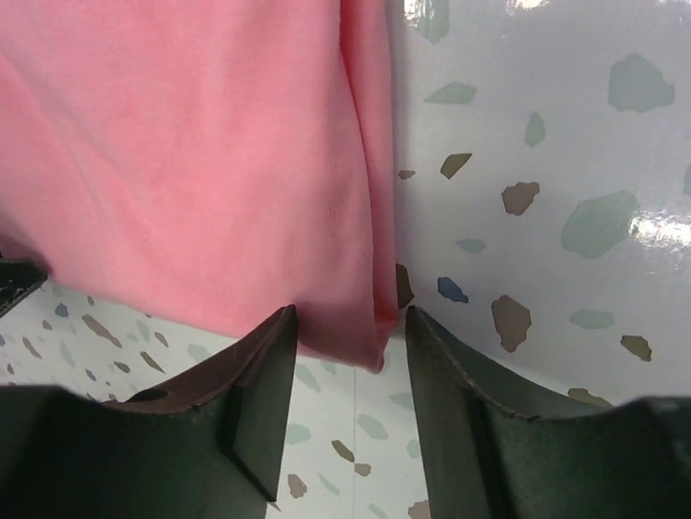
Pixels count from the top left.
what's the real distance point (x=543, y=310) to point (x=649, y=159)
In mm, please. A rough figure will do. 50 millimeters.
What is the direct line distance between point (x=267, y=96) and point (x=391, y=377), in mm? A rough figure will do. 111 millimeters.
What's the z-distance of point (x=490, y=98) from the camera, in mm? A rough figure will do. 112 millimeters.
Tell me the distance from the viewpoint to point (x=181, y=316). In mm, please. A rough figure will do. 177 millimeters.
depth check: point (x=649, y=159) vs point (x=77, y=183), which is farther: Point (x=77, y=183).
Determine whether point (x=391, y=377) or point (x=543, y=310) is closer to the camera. Point (x=543, y=310).
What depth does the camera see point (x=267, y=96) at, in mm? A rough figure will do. 119 millimeters.
